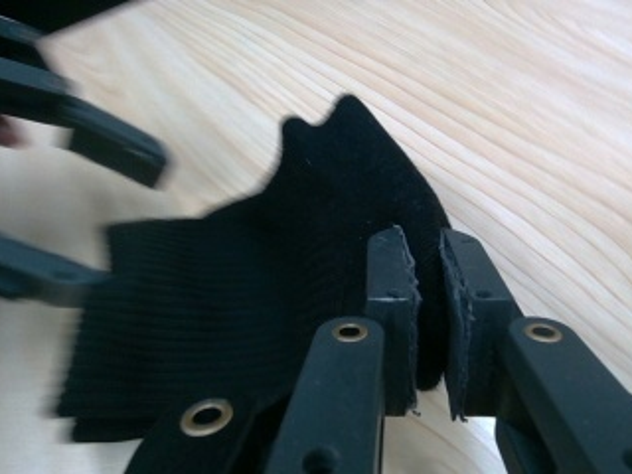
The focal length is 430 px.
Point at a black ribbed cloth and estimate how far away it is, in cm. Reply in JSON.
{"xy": [230, 281], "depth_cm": 15.3}
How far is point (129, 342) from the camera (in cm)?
11.6
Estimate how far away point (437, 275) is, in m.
0.096
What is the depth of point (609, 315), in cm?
14.3
